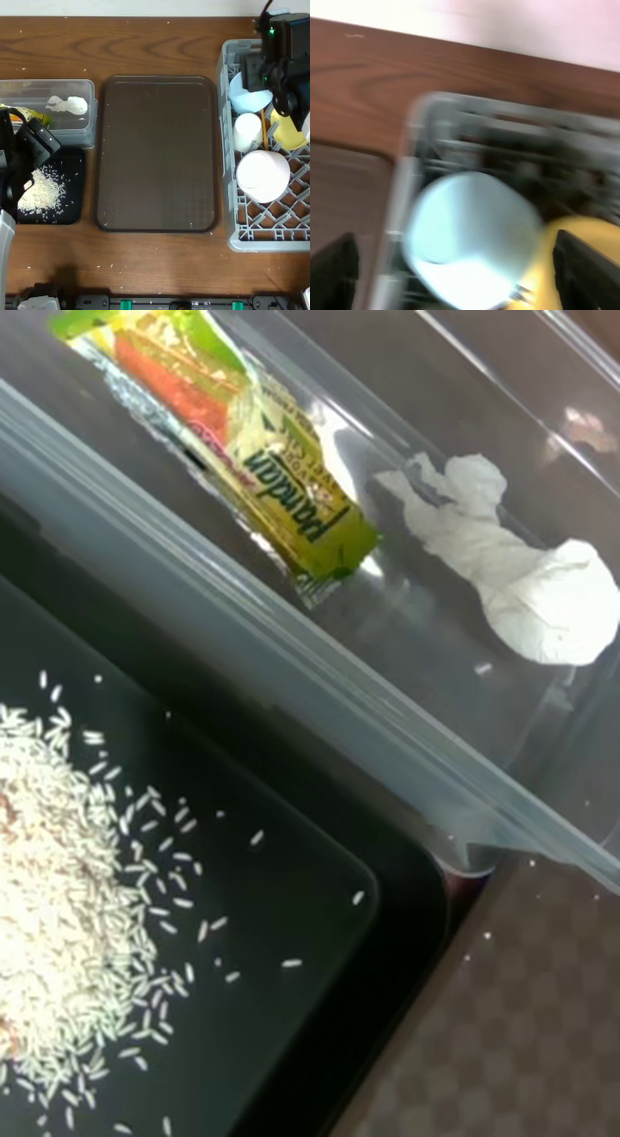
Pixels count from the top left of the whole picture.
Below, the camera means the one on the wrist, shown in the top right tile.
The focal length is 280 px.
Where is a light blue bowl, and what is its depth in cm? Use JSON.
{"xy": [470, 237], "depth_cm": 21.0}
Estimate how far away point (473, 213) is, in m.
0.223
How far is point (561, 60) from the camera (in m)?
0.410
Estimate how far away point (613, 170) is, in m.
0.326
